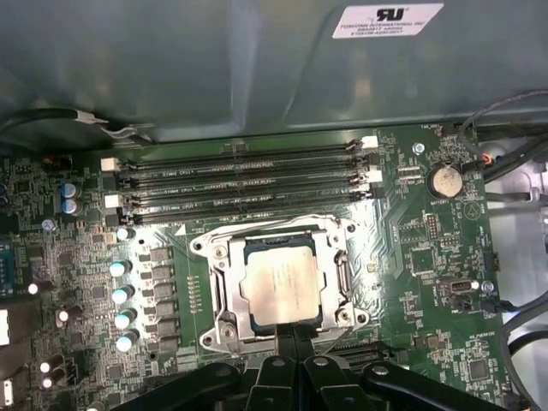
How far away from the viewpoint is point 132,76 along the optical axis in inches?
5.08

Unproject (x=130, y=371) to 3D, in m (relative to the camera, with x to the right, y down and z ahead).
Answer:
(-0.081, 0.093, 0.193)

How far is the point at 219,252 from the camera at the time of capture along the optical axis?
19.7 cm

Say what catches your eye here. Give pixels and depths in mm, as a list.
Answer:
- cpu cover (336, 229): 207 mm
- green motherboard (419, 248): 217 mm

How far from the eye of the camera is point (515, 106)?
213 mm

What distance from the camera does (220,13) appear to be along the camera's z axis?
0.097 metres

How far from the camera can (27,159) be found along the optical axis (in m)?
0.193

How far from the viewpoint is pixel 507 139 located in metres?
0.243

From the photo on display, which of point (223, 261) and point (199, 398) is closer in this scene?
point (199, 398)

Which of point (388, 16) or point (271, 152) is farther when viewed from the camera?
point (271, 152)

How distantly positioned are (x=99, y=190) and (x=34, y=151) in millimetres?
38

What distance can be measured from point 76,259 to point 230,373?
13.4 centimetres

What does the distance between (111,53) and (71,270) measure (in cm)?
13.3

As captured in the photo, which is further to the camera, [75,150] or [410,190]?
[410,190]

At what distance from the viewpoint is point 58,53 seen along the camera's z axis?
109mm

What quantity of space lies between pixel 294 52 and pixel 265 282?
12.5 cm

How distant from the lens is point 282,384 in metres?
0.097

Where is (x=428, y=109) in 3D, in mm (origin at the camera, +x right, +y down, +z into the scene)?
(93, -59, 200)
